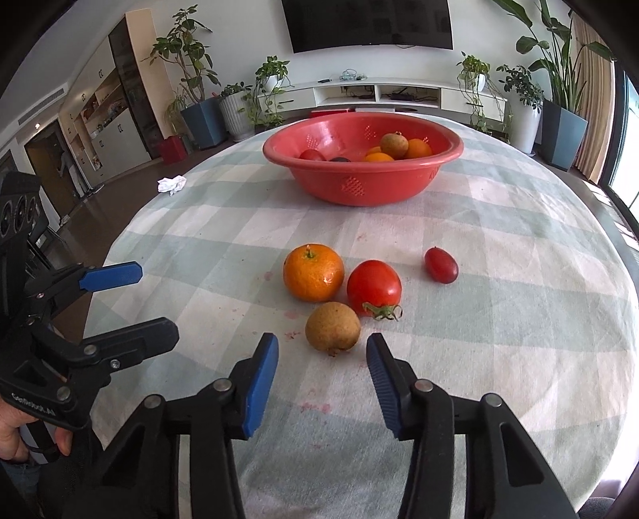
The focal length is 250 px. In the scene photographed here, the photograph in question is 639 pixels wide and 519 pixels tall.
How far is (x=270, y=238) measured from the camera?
206mm

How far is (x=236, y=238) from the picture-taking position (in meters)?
0.215

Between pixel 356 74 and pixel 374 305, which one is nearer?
pixel 374 305

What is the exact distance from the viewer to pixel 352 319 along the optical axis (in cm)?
12.1

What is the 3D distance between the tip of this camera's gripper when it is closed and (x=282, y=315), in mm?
38

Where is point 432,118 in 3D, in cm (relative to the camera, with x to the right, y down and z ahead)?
(24.0, -34.1, 40.4)

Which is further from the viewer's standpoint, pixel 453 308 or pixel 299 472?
pixel 453 308

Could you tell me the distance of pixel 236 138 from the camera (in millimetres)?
2006

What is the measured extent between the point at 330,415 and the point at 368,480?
1.59 inches

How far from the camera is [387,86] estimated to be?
4.952 ft

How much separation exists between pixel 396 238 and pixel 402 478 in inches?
6.38

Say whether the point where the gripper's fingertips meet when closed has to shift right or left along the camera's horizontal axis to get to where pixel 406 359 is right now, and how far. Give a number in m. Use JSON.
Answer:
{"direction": "right", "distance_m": 0.046}

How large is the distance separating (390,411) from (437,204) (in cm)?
19.2

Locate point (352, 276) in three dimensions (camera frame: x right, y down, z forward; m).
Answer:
(0.018, -0.001, 0.138)

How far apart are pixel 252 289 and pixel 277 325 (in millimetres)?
39

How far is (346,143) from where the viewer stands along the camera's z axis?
0.283 meters

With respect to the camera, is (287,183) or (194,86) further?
(194,86)

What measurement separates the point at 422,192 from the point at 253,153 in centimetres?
28.2

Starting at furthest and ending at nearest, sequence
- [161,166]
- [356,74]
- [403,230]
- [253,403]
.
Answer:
1. [161,166]
2. [356,74]
3. [403,230]
4. [253,403]

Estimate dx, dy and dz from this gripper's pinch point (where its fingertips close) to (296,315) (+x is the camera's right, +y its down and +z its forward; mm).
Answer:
(-16, -12, 23)

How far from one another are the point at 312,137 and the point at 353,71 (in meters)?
2.051

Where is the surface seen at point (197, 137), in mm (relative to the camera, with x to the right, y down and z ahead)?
(-1296, -1478, 2037)

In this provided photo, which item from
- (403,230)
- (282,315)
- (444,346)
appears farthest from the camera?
(403,230)

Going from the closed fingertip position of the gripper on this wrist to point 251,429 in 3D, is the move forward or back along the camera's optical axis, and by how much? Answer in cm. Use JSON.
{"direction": "back", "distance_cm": 6.5}

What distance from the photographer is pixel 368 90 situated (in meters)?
1.624

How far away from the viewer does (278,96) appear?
1.606 meters

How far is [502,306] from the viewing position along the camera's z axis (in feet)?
0.422
